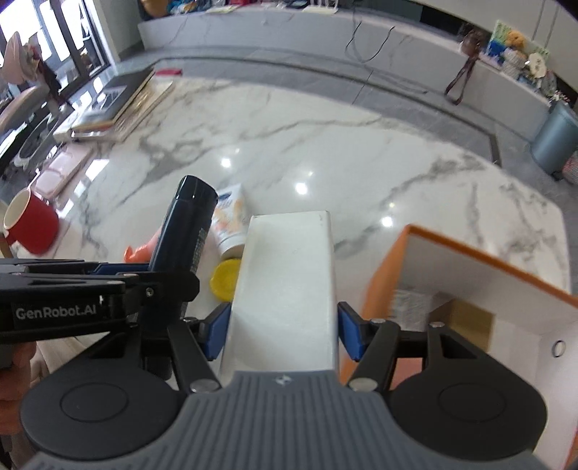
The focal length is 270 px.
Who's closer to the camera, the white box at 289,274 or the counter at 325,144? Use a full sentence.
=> When the white box at 289,274 and the counter at 325,144 are compared by distance to the camera, the closer is the white box.
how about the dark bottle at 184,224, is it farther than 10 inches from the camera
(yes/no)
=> no
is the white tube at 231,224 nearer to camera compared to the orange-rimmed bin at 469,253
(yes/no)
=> no
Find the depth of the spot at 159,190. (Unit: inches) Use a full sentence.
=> The z-distance from the camera to the spot at 159,190 is 15.4 inches.
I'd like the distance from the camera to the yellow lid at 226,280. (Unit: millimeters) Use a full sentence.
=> Measured from the camera, the yellow lid at 226,280 is 294 millimeters away.
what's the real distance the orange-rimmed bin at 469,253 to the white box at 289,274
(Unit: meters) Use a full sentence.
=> The estimated distance from the white box at 289,274 to the orange-rimmed bin at 469,253 is 0.172 meters.
